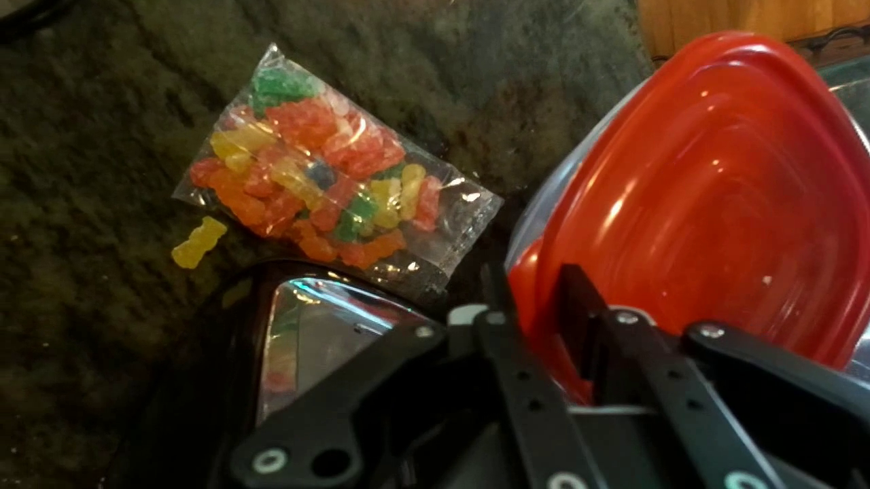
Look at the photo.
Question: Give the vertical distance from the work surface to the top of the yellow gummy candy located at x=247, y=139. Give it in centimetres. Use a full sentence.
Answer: Measured up from the work surface, the highest point of the yellow gummy candy located at x=247, y=139 is at 2.0 centimeters.

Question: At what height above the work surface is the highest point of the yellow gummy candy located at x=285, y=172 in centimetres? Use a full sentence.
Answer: The top of the yellow gummy candy located at x=285, y=172 is 2.0 centimeters above the work surface.

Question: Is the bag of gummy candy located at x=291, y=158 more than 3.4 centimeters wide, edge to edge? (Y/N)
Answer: Y

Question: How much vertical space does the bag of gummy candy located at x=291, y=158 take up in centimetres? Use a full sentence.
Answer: In this pose, the height of the bag of gummy candy located at x=291, y=158 is 2.0 centimeters.

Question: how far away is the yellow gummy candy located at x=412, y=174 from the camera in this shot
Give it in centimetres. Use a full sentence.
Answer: The camera depth at the yellow gummy candy located at x=412, y=174 is 25.5 centimeters.

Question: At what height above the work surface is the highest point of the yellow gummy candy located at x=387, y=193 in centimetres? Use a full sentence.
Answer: Measured up from the work surface, the highest point of the yellow gummy candy located at x=387, y=193 is at 1.6 centimeters.

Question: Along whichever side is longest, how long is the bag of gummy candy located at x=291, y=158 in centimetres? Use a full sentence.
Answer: From one end to the other, the bag of gummy candy located at x=291, y=158 is roughly 13.5 centimeters.

